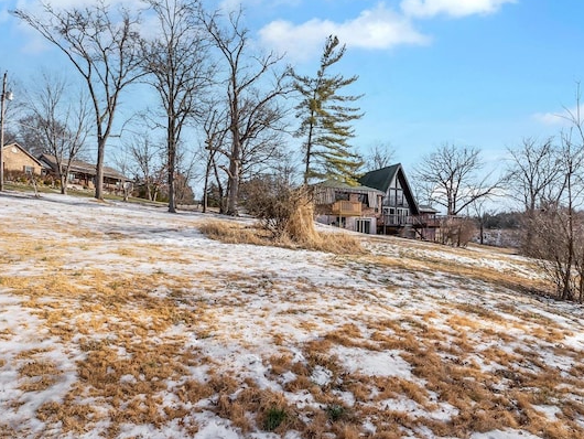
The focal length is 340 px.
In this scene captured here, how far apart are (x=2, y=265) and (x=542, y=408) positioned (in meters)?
8.02

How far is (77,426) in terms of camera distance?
2.60 metres

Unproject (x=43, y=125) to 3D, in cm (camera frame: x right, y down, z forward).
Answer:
(-2376, -897, 3433)

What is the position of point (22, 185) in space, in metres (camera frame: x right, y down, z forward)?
(-22.89, -2.80, 30.36)

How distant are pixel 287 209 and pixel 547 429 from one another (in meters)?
9.89

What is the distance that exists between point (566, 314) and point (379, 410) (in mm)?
6018

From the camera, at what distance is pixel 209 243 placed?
1070 centimetres

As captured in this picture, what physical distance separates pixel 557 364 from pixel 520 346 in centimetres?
47

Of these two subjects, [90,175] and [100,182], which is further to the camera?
[90,175]

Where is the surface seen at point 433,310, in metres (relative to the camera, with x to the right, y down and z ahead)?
(2.48, 1.59, 5.79)

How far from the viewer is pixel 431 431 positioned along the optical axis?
2.79m

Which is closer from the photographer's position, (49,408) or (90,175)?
(49,408)

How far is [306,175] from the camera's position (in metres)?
27.5

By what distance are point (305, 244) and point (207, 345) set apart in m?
8.20

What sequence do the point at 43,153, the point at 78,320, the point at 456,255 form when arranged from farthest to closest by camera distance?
the point at 43,153 > the point at 456,255 > the point at 78,320

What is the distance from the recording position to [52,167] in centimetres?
4883

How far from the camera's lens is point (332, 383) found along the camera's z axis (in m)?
3.40

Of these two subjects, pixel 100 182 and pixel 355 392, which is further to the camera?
pixel 100 182

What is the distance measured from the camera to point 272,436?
8.69ft

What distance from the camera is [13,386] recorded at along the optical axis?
2958 mm

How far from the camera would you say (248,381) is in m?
3.32

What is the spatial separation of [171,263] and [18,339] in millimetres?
3970

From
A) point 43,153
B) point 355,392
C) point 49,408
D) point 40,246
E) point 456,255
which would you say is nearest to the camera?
point 49,408
